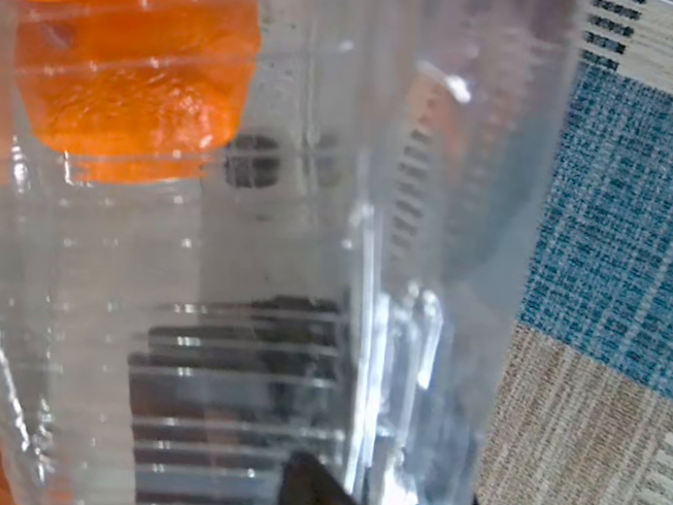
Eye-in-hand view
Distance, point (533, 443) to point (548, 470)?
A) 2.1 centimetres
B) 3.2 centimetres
A
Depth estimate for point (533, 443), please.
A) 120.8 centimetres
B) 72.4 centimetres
B
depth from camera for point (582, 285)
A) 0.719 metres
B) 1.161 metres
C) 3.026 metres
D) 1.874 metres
A
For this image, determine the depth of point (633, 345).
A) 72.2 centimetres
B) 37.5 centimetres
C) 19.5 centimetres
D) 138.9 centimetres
A
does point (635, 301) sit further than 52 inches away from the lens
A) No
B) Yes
A
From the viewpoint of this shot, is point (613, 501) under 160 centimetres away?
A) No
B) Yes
B
